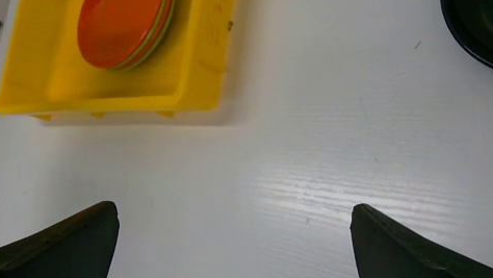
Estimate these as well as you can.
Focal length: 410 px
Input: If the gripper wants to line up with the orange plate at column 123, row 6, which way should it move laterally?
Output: left
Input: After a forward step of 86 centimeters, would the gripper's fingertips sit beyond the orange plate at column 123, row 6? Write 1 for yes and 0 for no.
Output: 1
